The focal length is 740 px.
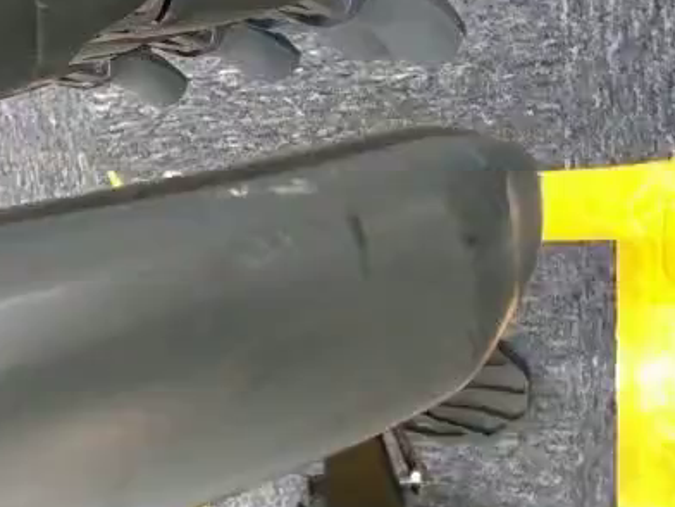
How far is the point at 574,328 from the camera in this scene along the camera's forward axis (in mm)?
661

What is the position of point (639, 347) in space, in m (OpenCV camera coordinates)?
(0.253, 0.078, 0.646)

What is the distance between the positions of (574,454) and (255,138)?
1.370 ft

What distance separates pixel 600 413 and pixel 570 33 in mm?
327

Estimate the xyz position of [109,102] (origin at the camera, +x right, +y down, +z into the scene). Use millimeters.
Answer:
(-250, -165, 784)

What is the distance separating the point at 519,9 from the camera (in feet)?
2.002

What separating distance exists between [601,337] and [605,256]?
72 mm

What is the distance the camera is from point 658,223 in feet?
2.021

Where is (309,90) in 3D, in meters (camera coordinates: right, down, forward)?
(-0.028, -0.154, 0.693)

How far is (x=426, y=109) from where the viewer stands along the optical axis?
657 millimetres

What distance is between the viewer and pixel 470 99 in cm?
64.2

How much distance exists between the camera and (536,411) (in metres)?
0.691

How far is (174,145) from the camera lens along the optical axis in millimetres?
763

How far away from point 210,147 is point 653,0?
0.416 m

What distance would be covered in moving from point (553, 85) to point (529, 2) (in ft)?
0.229

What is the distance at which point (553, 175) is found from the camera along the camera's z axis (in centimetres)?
63.4

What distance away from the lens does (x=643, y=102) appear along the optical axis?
1.959 feet

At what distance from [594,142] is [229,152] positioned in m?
0.341
